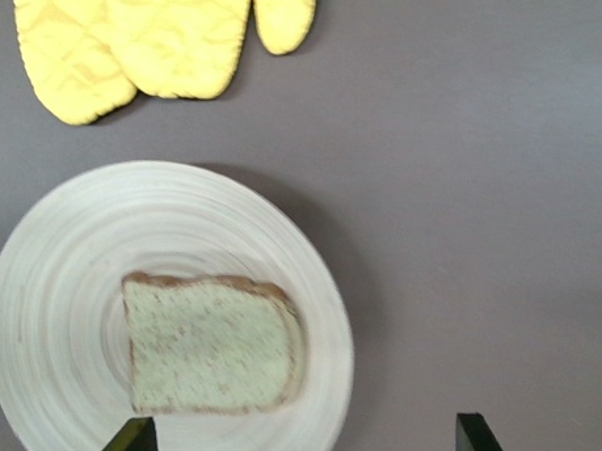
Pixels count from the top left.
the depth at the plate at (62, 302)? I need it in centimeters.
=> Somewhere near 43.1 cm.
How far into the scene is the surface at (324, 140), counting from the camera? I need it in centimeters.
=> The camera is 40.0 cm from the surface at (324, 140).
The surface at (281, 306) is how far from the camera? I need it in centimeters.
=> Roughly 38.2 cm from the viewpoint.
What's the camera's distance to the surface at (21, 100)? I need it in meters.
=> Approximately 0.442 m.
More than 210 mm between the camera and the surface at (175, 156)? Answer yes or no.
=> Yes.
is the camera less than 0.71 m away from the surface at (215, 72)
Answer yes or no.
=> Yes.
